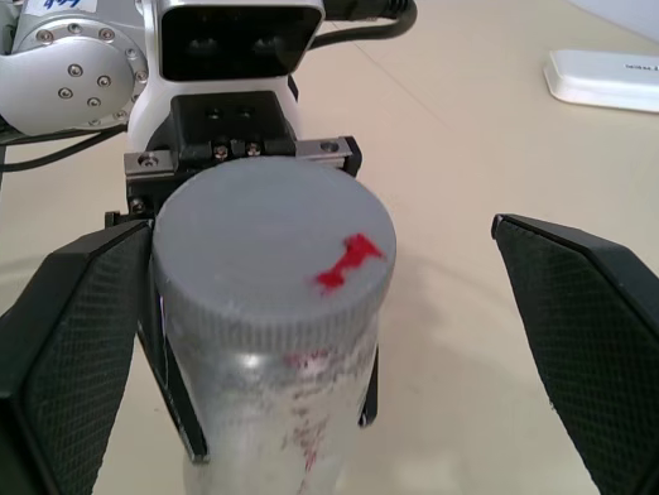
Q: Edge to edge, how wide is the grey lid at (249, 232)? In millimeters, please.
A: 43 mm
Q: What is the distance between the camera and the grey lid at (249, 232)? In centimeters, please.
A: 9.4 cm
